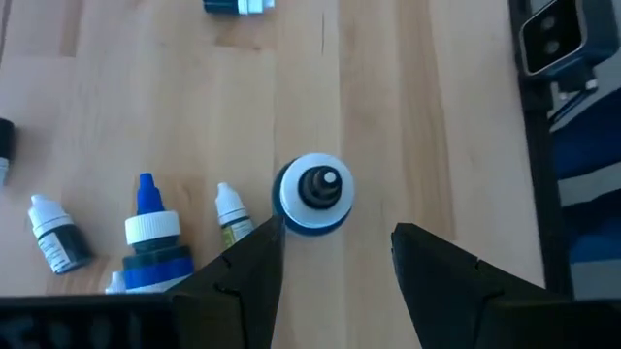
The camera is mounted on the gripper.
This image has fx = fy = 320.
If the blue-capped bottle @ (150, 233) and the upright black bottle @ (314, 192) swapped places, would the blue-capped bottle @ (150, 233) end up closer to the camera than it is now?
yes
Moving sideways, through which edge could the blue-capped bottle @ (150, 233) leave the frame only after the longer trip: left or right?
right
Rotate this picture by 180°. Which side is the upright black bottle @ (314, 192) on relative to the blue-capped bottle @ (150, 233), right or left?
left
In a re-render with exponential distance fog, which would show weaker contrast, the upright black bottle @ (314, 192) or the blue-capped bottle @ (150, 233)?
the blue-capped bottle
